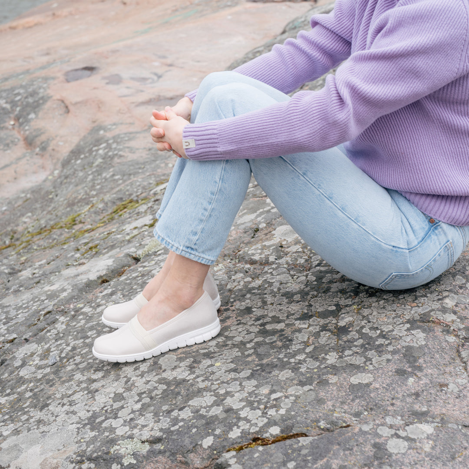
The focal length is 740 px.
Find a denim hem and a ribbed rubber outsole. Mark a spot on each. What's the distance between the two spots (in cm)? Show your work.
Denim hem: at (183, 251), depth ≈ 142.7 cm
Ribbed rubber outsole: at (167, 345), depth ≈ 151.9 cm
Offset in the image plane ≈ 20.0 cm
Depth offset = 151.9 - 142.7 = 9.2 cm
Distance = √(offset in the image plane² + depth offset²) = √(20.0² + 9.2²) = 22.0 cm
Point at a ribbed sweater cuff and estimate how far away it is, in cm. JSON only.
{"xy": [203, 140], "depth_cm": 137.1}
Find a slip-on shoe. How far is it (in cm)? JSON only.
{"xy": [160, 335], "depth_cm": 150.3}
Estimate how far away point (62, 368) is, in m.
1.573
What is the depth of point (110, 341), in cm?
150.5
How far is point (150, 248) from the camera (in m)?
2.014
